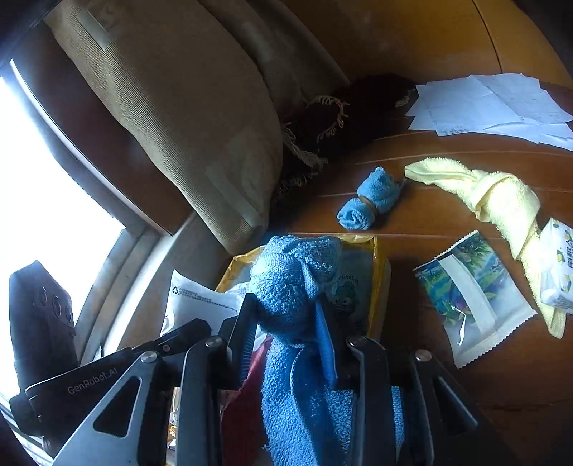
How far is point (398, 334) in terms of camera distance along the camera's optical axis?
136mm

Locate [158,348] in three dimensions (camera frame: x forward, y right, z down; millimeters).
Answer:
(110, -81, 68)

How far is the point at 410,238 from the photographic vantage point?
17.8 centimetres

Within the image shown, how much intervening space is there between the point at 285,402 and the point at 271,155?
0.286 m

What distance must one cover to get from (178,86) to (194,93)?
0.023 m

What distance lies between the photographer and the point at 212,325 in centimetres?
15.1

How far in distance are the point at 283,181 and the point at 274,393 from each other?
12.65 inches

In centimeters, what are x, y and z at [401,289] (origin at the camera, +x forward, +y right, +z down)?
(15.7, 9.3, 3.9)

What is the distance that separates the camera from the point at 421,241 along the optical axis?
6.62 inches

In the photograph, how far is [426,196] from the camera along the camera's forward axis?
19.0 cm

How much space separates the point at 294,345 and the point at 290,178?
0.294m

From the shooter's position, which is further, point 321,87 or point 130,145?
point 321,87

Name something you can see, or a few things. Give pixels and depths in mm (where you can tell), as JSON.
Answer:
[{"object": "knotted yellow towel", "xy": [501, 197]}, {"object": "knotted blue towel", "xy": [290, 287], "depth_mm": 114}, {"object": "tan cushion", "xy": [172, 108], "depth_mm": 187}, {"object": "small rolled blue cloth", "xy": [369, 204], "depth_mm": 202}, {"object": "wooden table", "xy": [412, 229], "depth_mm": 181}]

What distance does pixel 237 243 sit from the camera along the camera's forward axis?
0.970 feet

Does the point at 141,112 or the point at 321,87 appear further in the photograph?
the point at 321,87

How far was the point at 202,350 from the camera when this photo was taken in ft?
0.240

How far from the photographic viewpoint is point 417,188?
20.3 cm

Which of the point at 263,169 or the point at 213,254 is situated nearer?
the point at 263,169
